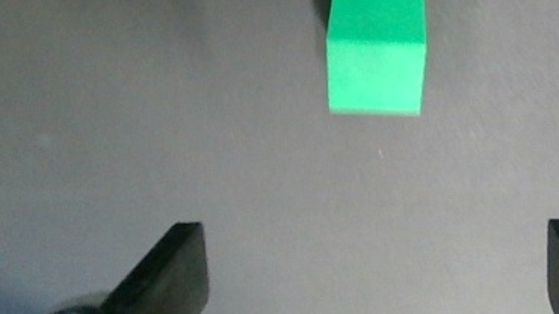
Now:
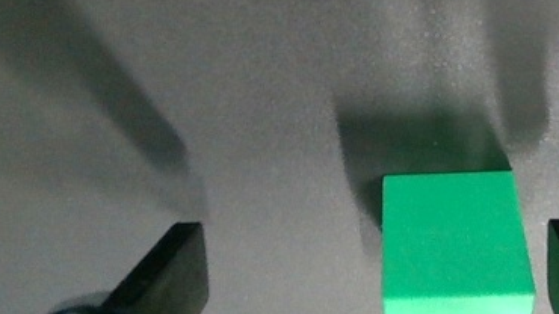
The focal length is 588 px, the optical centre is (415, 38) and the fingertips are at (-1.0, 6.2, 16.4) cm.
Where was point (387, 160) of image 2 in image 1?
out of view
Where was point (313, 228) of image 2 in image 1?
[281, 26]
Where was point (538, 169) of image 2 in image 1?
out of view
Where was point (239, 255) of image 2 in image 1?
[227, 46]
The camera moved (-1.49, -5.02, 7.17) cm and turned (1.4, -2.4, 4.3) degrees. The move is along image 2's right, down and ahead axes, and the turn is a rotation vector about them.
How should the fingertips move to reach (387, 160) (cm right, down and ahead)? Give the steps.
Match in image 1: out of view, so can't triangulate
Estimated depth: about 15.1 cm
Right of the camera = (x - centre x) * depth / focal length = (387 - 415) * 15.1 / 588 = -0.7 cm
Down from the camera = (y - centre y) * depth / focal length = (160 - 38) * 15.1 / 588 = 3.1 cm
Offset = (right, down, depth) - fingertips = (-0.7, 3.1, 15.1) - (-1.0, 6.2, 16.4) = (0.3, -3.1, -1.3) cm
Between the fingers? no
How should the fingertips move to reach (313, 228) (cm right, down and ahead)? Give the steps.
Match in image 1: (281, 26)
Lens distortion: small
With the camera's turn undone = (281, 26) rotated by (-1.4, 2.4, -4.3) degrees = (307, 49)
Disparity in y = 49 - 228 = -179 px
Pixels from centre = 49 - 38 = 11 px
Depth = (focal length * move down - pixels from centre * move ahead) / disparity = (588 * (-5.02) - 11 * 7.17) / (-179) = (-2951.76 - 78.87) / (-179) = -3030.63 / (-179) = 16.9 cm
Right of the camera = (x - centre x) * depth / focal length = (313 - 415) * 16.9 / 588 = -2.9 cm
Down from the camera = (y - centre y) * depth / focal length = (228 - 38) * 16.9 / 588 = 5.5 cm
Offset = (right, down, depth) - fingertips = (-2.9, 5.5, 16.9) - (-1.0, 6.2, 16.4) = (-1.9, -0.7, 0.5) cm
Between the fingers? maybe
